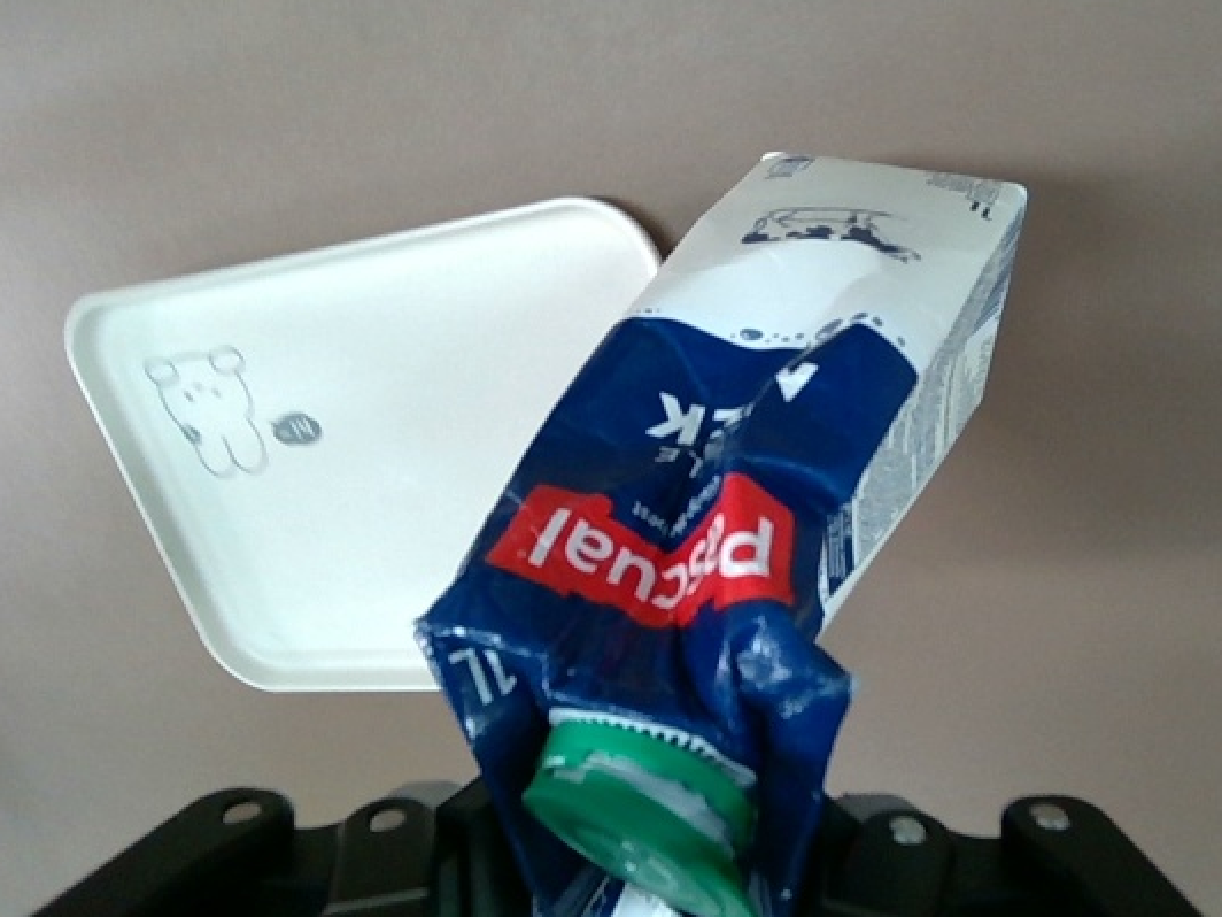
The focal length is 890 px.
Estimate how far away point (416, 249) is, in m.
0.365
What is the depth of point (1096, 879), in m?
0.090
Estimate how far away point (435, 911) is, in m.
0.094
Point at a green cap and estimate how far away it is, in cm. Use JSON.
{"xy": [646, 784], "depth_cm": 9.6}
